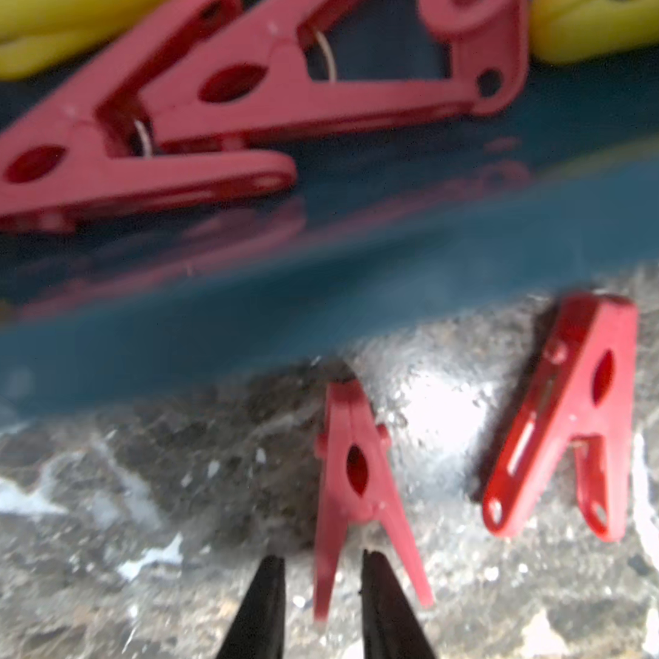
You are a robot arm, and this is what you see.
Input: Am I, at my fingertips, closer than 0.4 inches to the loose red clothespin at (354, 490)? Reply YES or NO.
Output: NO.
